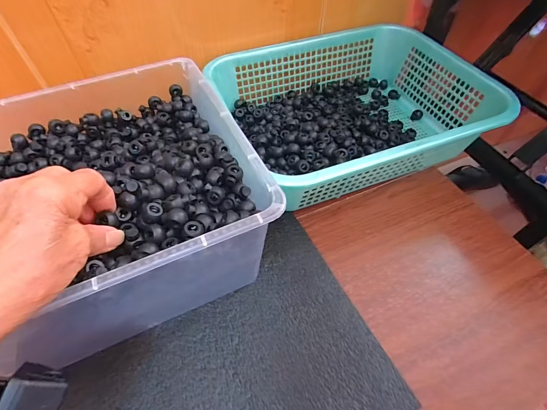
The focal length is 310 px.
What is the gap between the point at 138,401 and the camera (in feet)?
0.941

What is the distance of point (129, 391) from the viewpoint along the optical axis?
29.3cm

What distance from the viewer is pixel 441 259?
15.41 inches

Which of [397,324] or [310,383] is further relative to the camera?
[397,324]

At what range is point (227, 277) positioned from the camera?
306 millimetres

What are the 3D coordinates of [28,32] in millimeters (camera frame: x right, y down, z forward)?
(-307, -216, 379)

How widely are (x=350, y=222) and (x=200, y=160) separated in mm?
219

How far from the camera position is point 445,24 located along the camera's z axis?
53.5 cm

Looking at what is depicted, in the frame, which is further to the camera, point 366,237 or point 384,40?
point 384,40

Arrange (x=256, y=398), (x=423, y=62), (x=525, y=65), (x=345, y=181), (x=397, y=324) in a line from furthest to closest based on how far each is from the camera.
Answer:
(x=525, y=65) → (x=423, y=62) → (x=345, y=181) → (x=397, y=324) → (x=256, y=398)

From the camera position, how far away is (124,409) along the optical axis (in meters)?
0.283

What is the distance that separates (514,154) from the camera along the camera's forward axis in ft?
1.610

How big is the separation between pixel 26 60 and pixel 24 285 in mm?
384

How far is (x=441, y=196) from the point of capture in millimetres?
433

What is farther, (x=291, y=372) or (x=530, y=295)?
(x=530, y=295)

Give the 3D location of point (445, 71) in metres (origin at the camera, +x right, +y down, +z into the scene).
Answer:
(0.269, -0.210, 0.489)

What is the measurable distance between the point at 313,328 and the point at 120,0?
46.9 cm

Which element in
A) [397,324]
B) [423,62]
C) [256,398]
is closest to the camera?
[256,398]

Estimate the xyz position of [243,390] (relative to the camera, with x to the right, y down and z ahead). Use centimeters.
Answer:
(-2.9, 17.6, 29.2)

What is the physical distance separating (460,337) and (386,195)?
0.195m

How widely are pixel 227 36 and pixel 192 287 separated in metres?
0.397

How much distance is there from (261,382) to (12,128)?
45.3 cm

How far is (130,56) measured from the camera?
0.445 m
